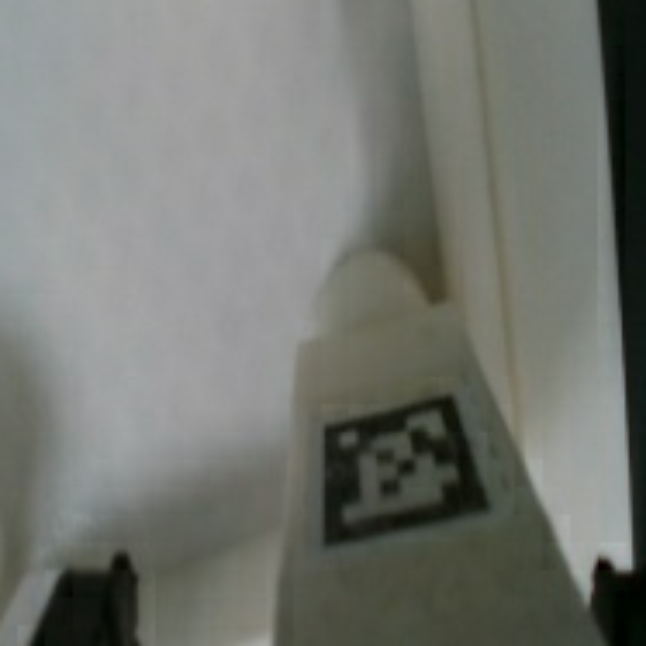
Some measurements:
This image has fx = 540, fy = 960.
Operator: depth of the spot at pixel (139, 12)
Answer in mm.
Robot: Around 120 millimetres.
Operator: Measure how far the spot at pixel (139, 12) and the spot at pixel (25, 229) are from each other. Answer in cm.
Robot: Roughly 4.0 centimetres.
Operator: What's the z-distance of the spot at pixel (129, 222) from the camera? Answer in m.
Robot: Depth: 0.128 metres.
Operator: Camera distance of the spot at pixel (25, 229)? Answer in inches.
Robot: Somewhere near 5.1 inches.
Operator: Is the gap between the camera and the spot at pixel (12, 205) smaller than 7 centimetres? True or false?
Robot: False.
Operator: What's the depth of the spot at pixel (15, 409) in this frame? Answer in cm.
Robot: Around 13.7 centimetres.
